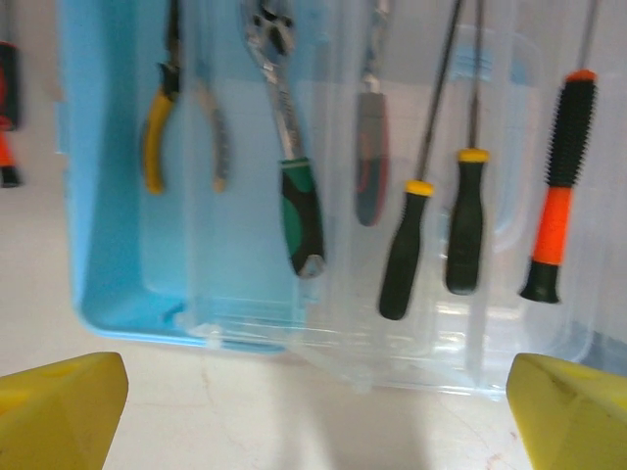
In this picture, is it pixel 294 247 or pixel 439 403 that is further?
pixel 439 403

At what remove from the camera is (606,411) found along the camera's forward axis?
0.065m

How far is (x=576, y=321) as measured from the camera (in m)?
0.274

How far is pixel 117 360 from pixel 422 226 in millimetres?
125

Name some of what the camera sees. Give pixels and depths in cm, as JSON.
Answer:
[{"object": "green-handled wrench", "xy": [294, 196], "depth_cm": 20.0}]

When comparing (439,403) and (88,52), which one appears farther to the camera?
(439,403)

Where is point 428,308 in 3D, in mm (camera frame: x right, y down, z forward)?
(88, 56, 289)

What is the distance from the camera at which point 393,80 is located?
0.889 ft

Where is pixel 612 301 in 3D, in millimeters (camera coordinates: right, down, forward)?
(213, 47, 269)

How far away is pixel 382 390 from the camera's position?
30.4 centimetres

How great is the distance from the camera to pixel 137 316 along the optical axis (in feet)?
0.890

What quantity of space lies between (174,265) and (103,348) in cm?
10.7

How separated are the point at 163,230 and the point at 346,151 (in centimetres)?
15.9

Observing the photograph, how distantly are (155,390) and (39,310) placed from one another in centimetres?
12.7

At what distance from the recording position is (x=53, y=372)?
3.14 inches

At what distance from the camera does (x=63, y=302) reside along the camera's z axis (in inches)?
13.24

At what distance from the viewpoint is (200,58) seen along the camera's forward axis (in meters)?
0.285

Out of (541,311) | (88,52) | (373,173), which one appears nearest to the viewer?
(373,173)
